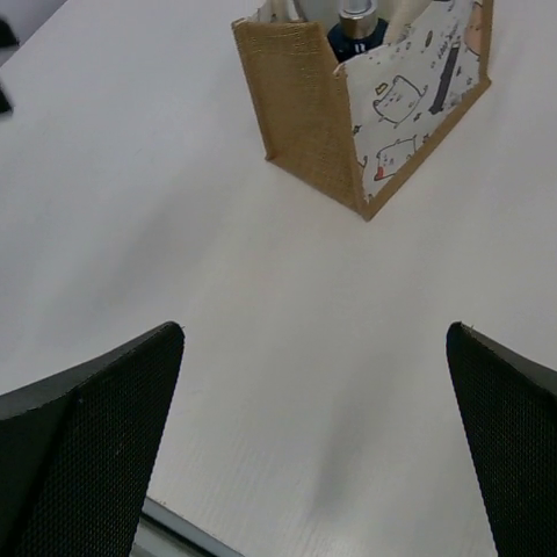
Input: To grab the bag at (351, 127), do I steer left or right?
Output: Right
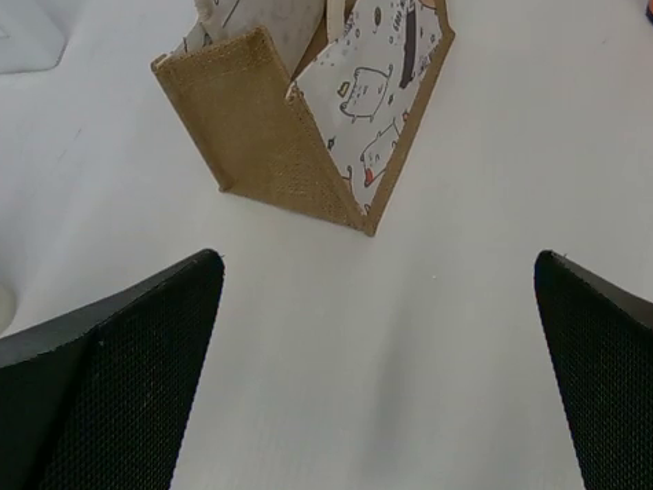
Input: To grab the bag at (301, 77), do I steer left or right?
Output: Left
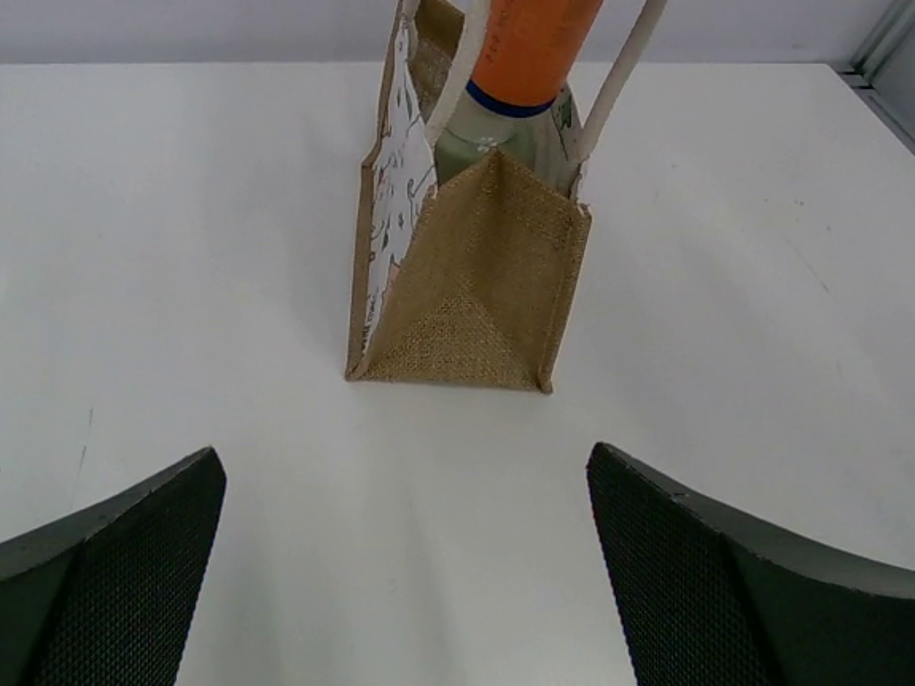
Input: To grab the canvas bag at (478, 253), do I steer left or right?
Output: Right
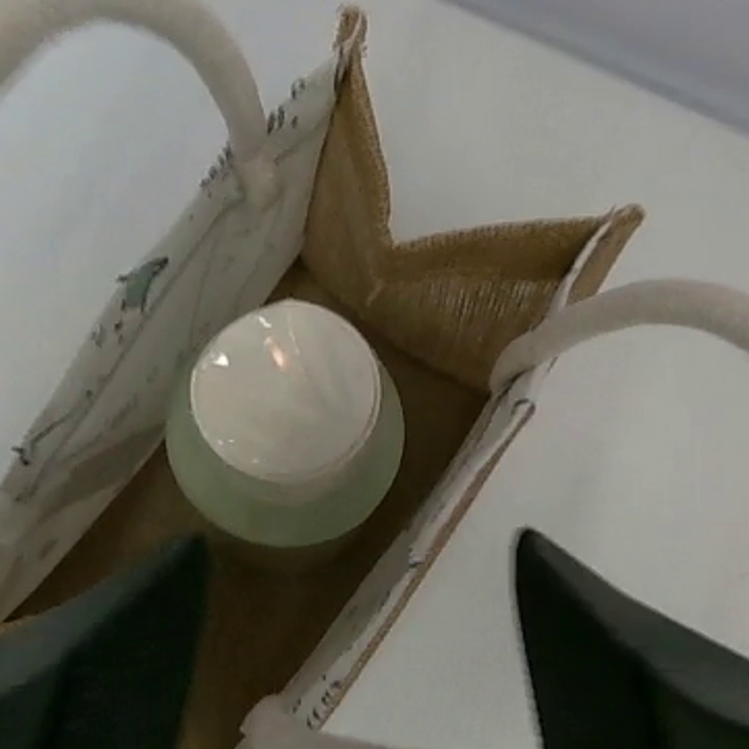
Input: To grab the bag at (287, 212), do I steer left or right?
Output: Left
